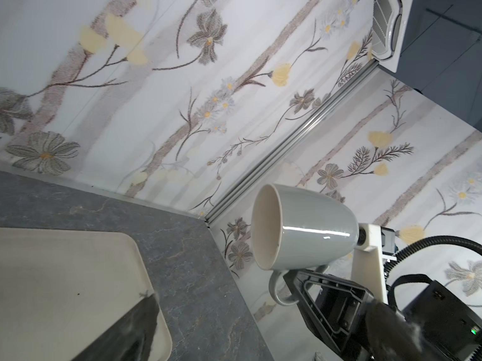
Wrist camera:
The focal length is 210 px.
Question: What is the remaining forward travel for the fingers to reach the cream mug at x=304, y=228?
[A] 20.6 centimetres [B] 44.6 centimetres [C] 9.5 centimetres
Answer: [C]

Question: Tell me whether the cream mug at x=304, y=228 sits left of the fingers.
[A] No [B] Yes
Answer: [A]

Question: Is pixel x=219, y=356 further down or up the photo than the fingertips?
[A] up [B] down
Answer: [B]

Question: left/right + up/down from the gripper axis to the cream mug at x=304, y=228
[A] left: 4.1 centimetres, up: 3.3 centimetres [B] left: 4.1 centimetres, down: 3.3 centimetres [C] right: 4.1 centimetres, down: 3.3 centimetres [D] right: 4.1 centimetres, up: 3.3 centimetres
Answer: [C]

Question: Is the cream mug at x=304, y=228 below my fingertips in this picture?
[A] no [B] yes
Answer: [A]

